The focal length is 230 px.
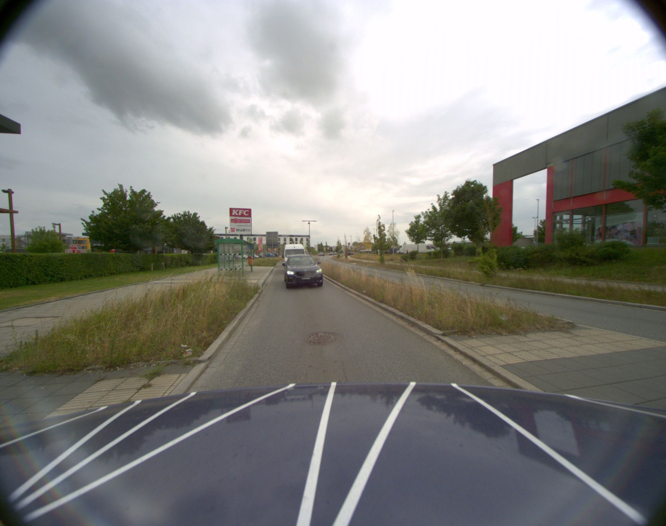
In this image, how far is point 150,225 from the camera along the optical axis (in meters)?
17.4

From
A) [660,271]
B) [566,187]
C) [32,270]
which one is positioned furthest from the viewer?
[566,187]

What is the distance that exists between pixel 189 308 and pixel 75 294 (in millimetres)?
6553

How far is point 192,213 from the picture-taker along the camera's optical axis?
27579 millimetres

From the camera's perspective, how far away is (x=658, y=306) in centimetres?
664

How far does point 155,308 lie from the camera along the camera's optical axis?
204 inches

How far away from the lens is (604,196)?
1885 cm

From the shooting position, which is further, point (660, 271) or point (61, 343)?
point (660, 271)

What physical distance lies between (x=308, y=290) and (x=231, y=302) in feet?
15.3

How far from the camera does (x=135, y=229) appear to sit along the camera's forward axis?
1797 centimetres

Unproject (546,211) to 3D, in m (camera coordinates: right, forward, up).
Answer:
(20.72, 22.85, 5.25)

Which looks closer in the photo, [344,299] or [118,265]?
[344,299]

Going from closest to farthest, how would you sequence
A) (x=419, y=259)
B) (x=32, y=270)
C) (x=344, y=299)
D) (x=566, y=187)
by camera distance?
(x=344, y=299) → (x=32, y=270) → (x=566, y=187) → (x=419, y=259)

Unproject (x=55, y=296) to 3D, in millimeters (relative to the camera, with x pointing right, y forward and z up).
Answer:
(-10304, 8652, -1125)

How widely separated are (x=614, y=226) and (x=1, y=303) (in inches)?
1379

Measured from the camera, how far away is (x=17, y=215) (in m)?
14.0

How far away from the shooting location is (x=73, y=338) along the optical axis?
380 centimetres

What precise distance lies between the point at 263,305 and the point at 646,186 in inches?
725

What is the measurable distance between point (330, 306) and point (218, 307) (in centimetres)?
339

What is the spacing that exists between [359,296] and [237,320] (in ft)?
14.5

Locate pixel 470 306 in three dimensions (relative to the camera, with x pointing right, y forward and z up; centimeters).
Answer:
(336, 579, -101)

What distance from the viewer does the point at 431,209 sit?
90.5 ft

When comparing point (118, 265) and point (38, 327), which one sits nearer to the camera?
point (38, 327)
